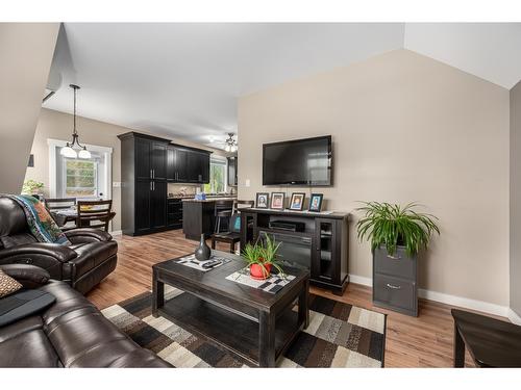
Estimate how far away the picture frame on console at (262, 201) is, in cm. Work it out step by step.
Edges: (262, 192), (262, 208)
Actual span parallel to the image plane ≈ 22.7 cm
Span in the image = 208 - 192 = 16 px
Focal length ≈ 220 px
Distance = focal length · actual span / span in the image = 220 · 22.7 / 16 = 312.1 cm
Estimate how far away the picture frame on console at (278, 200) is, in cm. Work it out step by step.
Edges: (277, 192), (277, 209)
Actual span parallel to the image plane ≈ 22.9 cm
Span in the image = 209 - 192 = 17 px
Distance = focal length · actual span / span in the image = 220 · 22.9 / 17 = 296.4 cm
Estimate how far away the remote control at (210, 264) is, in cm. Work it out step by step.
Edges: (201, 267), (222, 262)
Actual span parallel to the image plane ≈ 17.8 cm
Span in the image = √((222 - 201)² + (267 - 262)²) = 22 px
Distance = focal length · actual span / span in the image = 220 · 17.8 / 22 = 178.0 cm
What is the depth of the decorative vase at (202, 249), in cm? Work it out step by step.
Edges: (204, 234), (196, 259)
Actual span parallel to the image plane ≈ 22.6 cm
Span in the image = √((204 - 196)² + (259 - 234)²) = 26 px
Distance = focal length · actual span / span in the image = 220 · 22.6 / 26 = 191.2 cm
